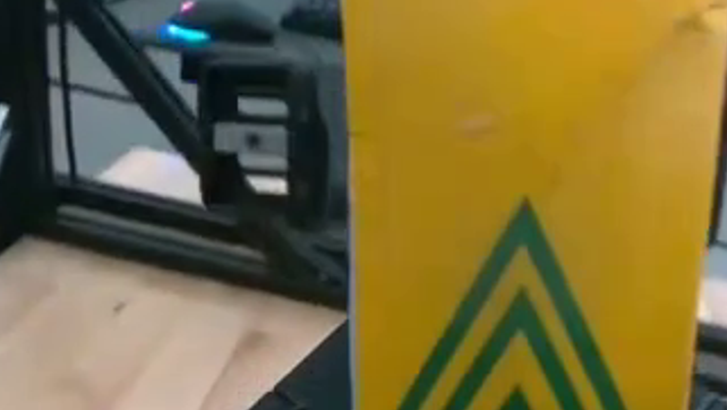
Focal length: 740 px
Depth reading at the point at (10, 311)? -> approx. 0.512 meters
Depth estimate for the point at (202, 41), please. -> approx. 0.854 meters
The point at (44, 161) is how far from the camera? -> approx. 0.555 meters
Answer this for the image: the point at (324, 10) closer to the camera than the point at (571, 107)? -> no
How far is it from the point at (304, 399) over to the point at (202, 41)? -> approx. 0.827 meters
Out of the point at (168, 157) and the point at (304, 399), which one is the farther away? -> the point at (168, 157)
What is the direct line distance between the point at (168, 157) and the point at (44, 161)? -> approx. 0.171 meters
